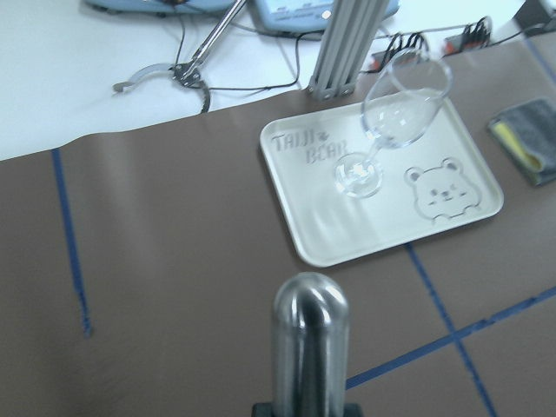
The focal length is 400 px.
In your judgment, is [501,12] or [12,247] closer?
[12,247]

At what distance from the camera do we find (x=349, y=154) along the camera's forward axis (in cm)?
58.0

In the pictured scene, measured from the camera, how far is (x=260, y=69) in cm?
75.8

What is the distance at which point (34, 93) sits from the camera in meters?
0.670

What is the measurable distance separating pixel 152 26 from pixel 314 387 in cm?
80.0

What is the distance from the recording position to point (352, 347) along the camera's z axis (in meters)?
0.470

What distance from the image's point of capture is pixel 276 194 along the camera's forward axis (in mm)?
542

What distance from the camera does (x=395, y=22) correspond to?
0.860 m

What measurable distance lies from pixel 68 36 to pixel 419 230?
2.272ft

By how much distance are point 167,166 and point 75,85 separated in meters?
0.292

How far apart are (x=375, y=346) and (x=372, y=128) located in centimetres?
25.1

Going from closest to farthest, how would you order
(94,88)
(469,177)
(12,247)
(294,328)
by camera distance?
(294,328) < (12,247) < (469,177) < (94,88)

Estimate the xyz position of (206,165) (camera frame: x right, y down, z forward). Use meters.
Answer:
(-0.098, -0.062, 0.548)

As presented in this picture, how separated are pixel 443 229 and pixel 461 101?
0.243 meters

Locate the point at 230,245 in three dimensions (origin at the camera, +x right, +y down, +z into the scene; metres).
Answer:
(-0.060, 0.043, 0.505)

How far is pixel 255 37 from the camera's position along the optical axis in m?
0.789

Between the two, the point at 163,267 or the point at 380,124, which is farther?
the point at 163,267

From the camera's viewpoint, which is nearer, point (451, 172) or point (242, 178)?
point (242, 178)

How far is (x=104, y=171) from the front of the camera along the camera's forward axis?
1.726ft

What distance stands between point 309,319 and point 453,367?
0.433 meters

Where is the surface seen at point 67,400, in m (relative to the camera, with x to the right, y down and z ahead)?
(-0.215, 0.194, 0.411)

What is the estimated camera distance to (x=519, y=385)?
18.68 inches

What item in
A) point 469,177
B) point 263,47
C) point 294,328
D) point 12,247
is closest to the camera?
point 294,328
